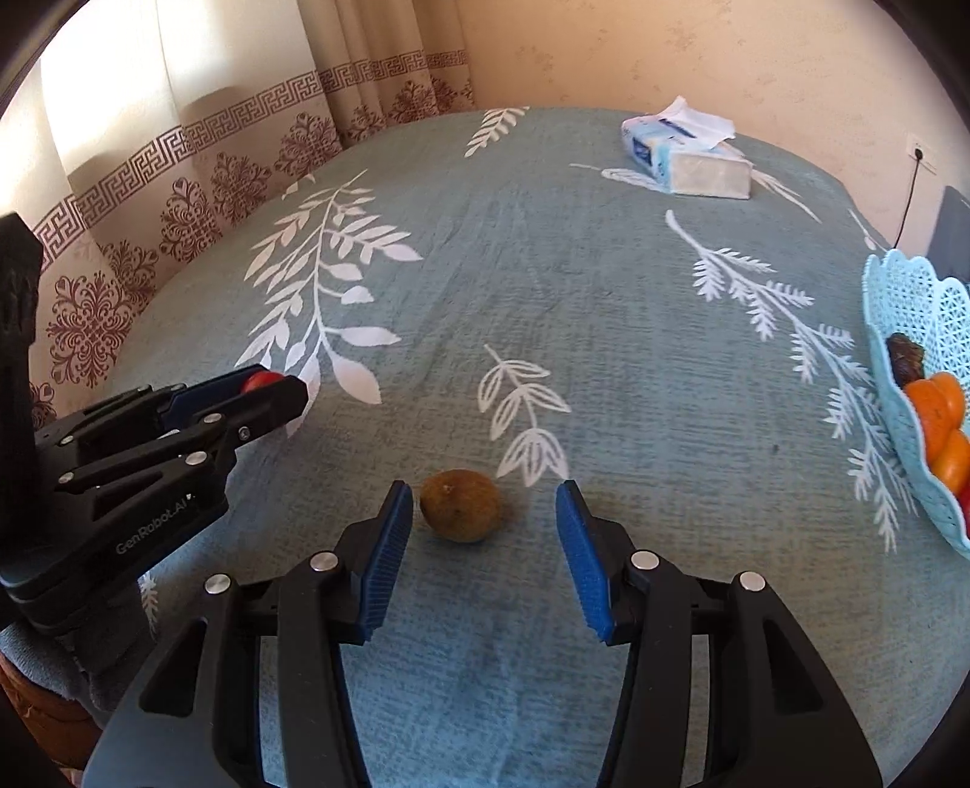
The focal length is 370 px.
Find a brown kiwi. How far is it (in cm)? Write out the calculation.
Pixel: (460, 504)
Endpoints: (420, 510), (504, 502)
Size in pixels = sqrt((504 - 420)^2 + (510 - 502)^2) = 84 px
Physical size: about 2.9 cm
Depth = focal length * physical size / size in pixels = 370 * 2.9 / 84 = 12.8 cm
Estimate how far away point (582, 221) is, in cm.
24.5
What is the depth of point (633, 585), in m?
0.07
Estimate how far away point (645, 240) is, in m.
0.22
